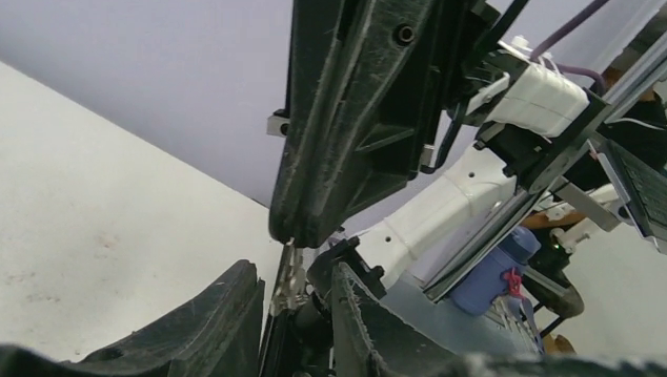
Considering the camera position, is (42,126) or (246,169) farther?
(246,169)

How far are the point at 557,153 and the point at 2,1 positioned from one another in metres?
0.84

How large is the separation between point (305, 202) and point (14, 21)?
2.677 ft

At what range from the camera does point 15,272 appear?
1.409 ft

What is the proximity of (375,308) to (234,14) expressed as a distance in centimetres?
69.5

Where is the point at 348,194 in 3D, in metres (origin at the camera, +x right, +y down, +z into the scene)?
(0.005, 0.003, 0.167)

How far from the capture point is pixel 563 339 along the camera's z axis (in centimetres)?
260.5

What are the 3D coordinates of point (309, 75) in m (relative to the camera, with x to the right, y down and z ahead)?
(-0.009, -0.040, 0.163)

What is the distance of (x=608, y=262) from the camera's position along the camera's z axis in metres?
2.68

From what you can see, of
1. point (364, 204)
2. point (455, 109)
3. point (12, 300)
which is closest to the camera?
point (364, 204)

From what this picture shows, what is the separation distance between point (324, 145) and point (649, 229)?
61.6 cm

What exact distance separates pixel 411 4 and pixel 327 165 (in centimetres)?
6.6

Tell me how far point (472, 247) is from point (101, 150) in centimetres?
63.6

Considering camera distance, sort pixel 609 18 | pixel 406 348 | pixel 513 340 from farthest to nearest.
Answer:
pixel 513 340 > pixel 609 18 > pixel 406 348

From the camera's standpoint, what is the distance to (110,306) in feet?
1.52

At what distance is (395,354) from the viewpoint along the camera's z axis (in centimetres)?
7.4

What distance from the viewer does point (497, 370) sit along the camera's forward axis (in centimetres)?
3.3

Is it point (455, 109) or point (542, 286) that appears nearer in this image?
point (455, 109)

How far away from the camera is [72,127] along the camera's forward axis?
662mm

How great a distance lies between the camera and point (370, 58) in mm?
163

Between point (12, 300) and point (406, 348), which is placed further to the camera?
point (12, 300)

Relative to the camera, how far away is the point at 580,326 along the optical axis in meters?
2.61

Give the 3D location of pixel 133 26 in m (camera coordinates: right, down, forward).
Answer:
(-0.319, -0.257, 0.721)
